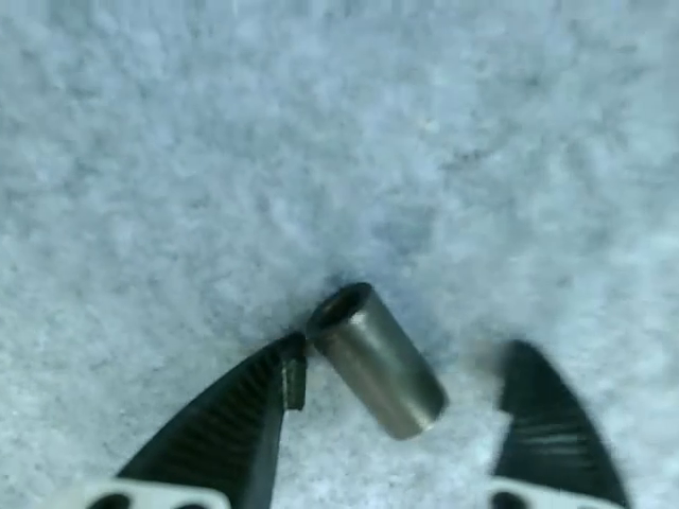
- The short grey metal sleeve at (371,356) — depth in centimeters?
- 10.2 centimetres
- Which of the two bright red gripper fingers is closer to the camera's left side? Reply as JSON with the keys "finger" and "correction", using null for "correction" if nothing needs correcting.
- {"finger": "the one at the lower left", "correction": "The gripper fingers are black, not bright red."}
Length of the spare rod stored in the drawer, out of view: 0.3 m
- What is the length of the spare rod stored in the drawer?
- The spare rod stored in the drawer is 0.3 m long.
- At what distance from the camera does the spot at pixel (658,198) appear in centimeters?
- 9.7 centimetres
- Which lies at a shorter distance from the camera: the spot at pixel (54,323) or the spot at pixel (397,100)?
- the spot at pixel (397,100)
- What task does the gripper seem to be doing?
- Picking up a small metal tube
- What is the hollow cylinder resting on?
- The hollow cylinder is lying on a mottled pale grey-blue surface.
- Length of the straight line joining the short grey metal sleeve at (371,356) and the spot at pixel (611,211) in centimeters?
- 5.8 centimetres
